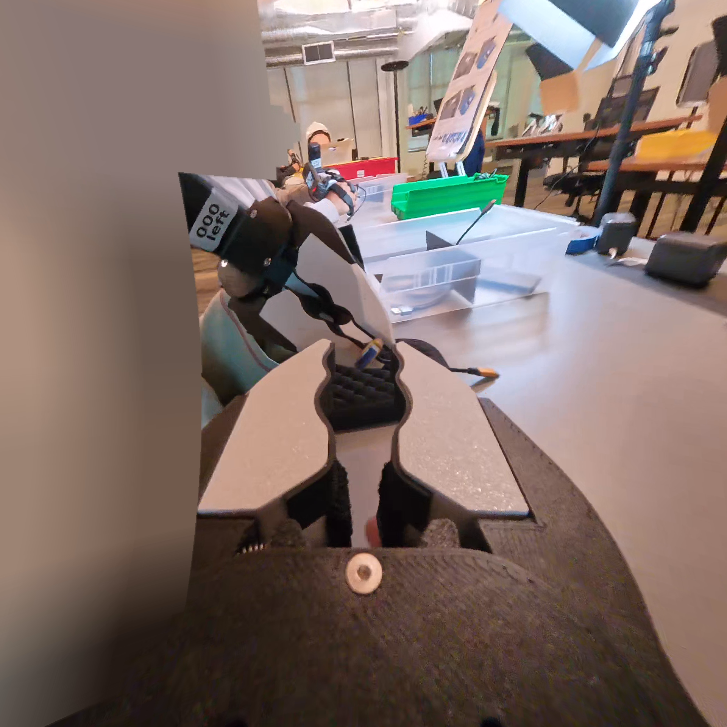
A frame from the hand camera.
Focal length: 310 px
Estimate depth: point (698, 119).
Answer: Close to 186.6 centimeters.
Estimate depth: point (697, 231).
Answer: Close to 257.2 centimeters.
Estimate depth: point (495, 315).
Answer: Close to 44.7 centimeters.
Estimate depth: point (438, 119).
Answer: Close to 116.4 centimeters.
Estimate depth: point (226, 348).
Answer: Close to 30.3 centimeters.
